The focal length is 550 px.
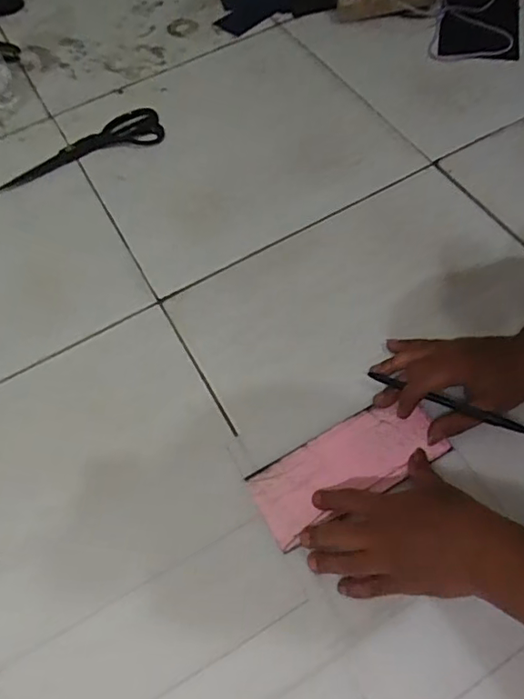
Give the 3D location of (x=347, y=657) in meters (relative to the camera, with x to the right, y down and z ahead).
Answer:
(0.069, 0.246, 0.446)

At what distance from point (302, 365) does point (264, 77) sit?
1.586ft

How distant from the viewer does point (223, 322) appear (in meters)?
0.61

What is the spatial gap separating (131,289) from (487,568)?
466 mm

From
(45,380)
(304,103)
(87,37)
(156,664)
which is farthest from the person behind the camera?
(87,37)

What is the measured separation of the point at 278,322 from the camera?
23.93 inches

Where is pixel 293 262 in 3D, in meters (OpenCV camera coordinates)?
(0.037, -0.104, 0.647)

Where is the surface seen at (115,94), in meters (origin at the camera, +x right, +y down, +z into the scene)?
(-0.224, -0.389, 0.827)

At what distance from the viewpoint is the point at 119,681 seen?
44.9 centimetres

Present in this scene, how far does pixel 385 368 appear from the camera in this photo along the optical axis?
55.9 centimetres

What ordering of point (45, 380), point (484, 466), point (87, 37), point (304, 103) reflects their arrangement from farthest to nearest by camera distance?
1. point (87, 37)
2. point (304, 103)
3. point (45, 380)
4. point (484, 466)

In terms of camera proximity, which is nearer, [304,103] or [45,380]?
[45,380]

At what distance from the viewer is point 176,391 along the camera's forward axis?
0.57 meters

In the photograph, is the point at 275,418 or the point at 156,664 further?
the point at 275,418

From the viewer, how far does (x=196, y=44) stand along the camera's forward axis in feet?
2.86

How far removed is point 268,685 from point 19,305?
0.47 m

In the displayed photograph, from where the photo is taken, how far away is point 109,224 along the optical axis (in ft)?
2.28

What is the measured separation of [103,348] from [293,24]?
2.100 ft

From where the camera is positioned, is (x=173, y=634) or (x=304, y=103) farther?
(x=304, y=103)

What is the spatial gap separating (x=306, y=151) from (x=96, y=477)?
19.27 inches

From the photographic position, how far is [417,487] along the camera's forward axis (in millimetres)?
454

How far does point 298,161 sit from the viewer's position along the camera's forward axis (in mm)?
728

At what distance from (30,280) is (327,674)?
510mm
